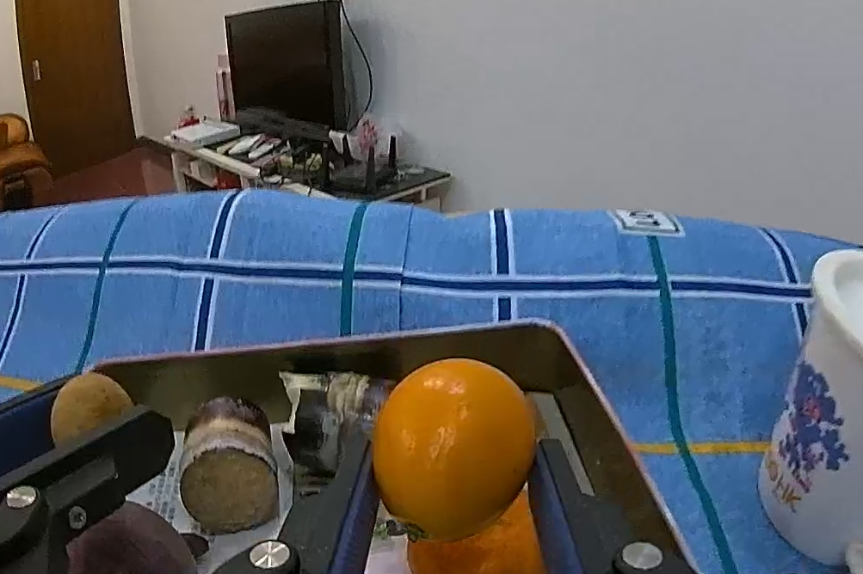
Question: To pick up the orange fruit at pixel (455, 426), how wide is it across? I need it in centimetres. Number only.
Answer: 3.4

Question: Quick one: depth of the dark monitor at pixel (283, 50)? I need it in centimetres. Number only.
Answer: 164.7

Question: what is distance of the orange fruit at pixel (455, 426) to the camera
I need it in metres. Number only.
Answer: 0.105

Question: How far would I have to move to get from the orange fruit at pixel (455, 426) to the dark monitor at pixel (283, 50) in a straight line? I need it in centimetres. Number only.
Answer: 192.4

